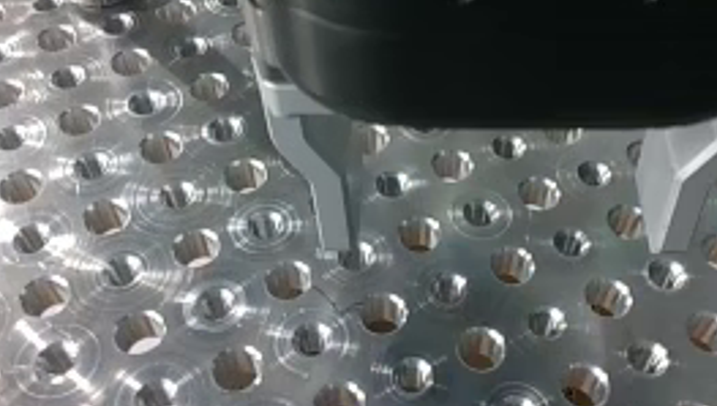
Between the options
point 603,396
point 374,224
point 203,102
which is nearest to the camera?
point 603,396

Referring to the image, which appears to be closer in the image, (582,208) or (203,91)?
(582,208)

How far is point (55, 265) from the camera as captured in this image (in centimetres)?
16.8

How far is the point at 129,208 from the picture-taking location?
176 mm

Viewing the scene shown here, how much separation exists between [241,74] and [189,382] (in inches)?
3.04

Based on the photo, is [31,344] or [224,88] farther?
[224,88]

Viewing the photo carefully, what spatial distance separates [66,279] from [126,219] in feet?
0.055

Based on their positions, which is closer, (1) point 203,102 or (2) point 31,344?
(2) point 31,344

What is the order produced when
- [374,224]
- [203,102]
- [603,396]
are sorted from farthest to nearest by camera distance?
1. [203,102]
2. [374,224]
3. [603,396]

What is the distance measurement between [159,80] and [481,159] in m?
0.077

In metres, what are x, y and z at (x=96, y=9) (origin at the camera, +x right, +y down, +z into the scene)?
(-0.064, -0.048, 0.212)

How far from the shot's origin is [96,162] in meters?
0.184

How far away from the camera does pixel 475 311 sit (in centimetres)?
15.9

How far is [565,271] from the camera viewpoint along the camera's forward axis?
0.164 meters

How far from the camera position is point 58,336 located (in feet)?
0.521

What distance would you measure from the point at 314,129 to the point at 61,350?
2.49 inches

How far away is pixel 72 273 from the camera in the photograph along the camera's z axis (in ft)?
0.548

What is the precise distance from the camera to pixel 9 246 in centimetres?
17.1

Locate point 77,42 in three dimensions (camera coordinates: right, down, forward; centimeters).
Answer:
(-6.6, -3.8, 20.5)

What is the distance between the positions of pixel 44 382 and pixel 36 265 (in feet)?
0.083

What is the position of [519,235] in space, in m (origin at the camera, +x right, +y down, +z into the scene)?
(0.033, 0.007, 0.170)

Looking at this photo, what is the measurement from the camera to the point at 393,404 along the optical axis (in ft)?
0.488

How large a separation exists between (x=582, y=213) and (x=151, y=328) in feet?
0.293
